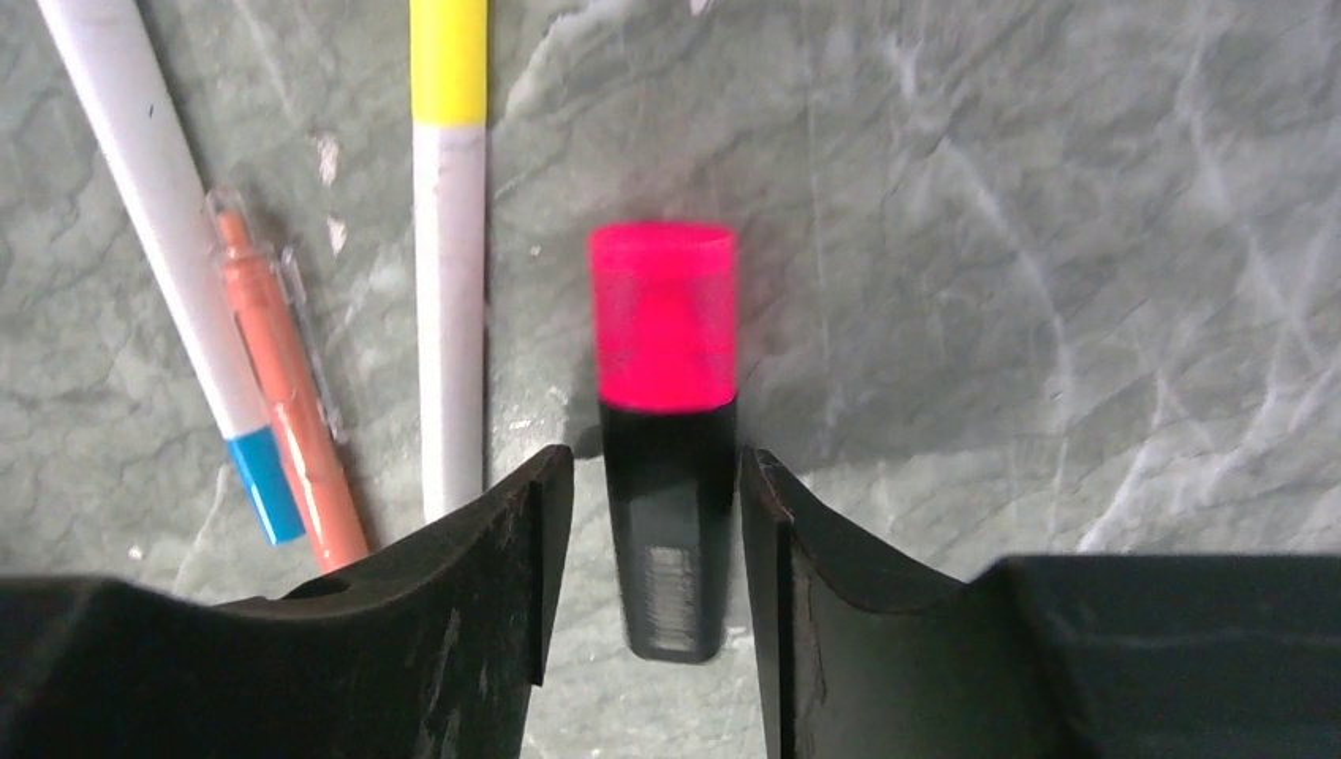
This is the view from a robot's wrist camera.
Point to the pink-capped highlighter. (668, 475)
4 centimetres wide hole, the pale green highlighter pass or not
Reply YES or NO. no pale green highlighter in view
